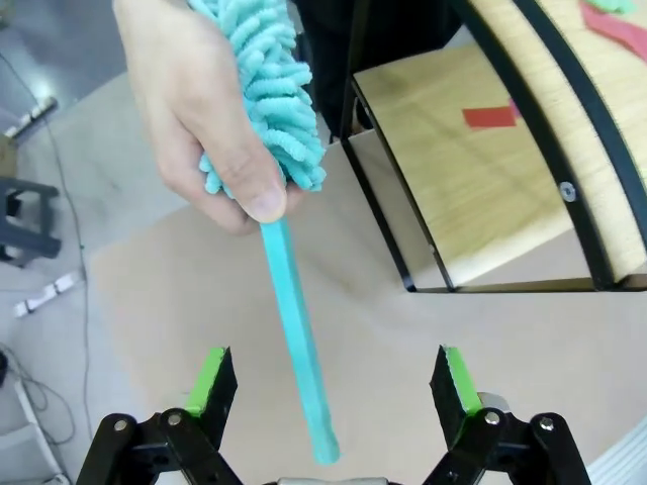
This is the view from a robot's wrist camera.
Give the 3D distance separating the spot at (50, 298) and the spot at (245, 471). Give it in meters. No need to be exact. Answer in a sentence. The 3D distance between the spot at (50, 298) and the spot at (245, 471) comes to 1.44 meters.
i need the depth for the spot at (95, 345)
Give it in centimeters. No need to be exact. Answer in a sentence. Relative to the camera, the spot at (95, 345) sits at a depth of 128 centimeters.
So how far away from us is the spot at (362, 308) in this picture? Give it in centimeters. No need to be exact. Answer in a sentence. The estimated depth of the spot at (362, 308) from the camera is 43 centimeters.
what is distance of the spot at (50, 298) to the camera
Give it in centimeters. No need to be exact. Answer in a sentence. The distance from the camera to the spot at (50, 298) is 130 centimeters.
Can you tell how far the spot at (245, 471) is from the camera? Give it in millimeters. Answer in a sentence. The spot at (245, 471) sits 406 millimeters from the camera.
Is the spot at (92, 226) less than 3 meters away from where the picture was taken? Yes
